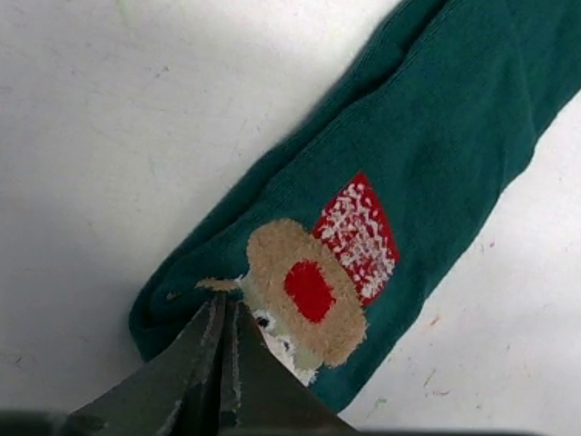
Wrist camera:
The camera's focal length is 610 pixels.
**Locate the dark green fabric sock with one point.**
(x=467, y=114)

